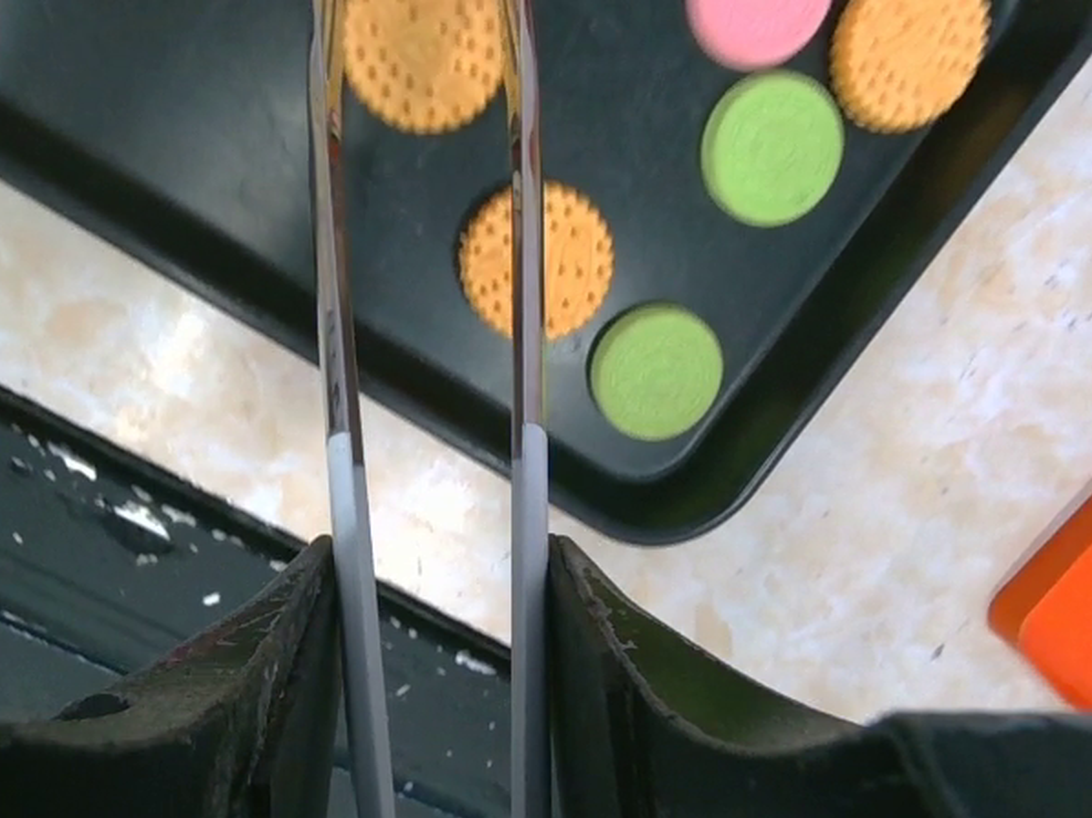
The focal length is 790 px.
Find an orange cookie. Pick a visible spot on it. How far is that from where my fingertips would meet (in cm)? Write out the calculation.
Where the fingertips would meet: at (449, 552), depth ≈ 14.9 cm
Orange cookie: at (906, 46), depth ≈ 23.9 cm
Ahead = object depth - fingertip depth = 23.9 - 14.9 = 9.0 cm
Right of the fingertips ≈ 13.8 cm
Down from the fingertips ≈ -14.2 cm
Total distance = √(ahead² + right² + down²) = √(9.0² + 13.8² + (-14.2)²) = 21.8 cm
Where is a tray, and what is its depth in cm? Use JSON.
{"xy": [123, 101], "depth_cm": 22.1}
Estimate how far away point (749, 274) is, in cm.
26.6
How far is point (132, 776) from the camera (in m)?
0.05
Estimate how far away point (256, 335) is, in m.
0.25
